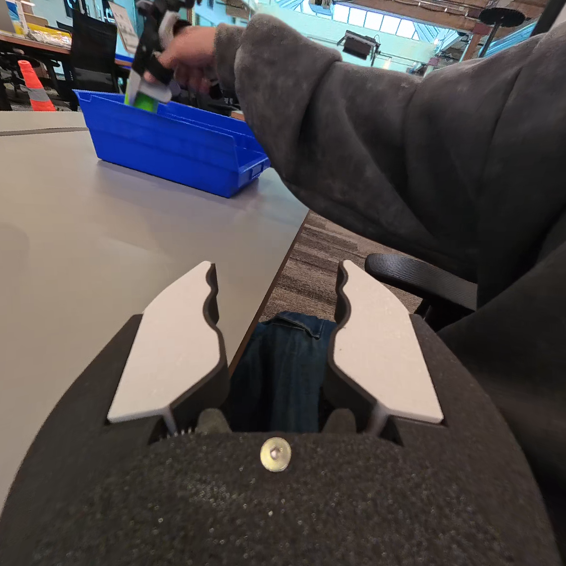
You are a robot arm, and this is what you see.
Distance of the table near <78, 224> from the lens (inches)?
Roughly 11.4 in.

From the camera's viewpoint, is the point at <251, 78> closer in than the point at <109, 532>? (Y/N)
N

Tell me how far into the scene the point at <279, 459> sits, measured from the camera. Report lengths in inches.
The point at <279, 459> sits about 2.1 in away.

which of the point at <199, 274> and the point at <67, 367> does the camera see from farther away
The point at <67, 367> is the farther one.

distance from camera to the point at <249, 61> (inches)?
Roughly 11.8 in from the viewpoint.

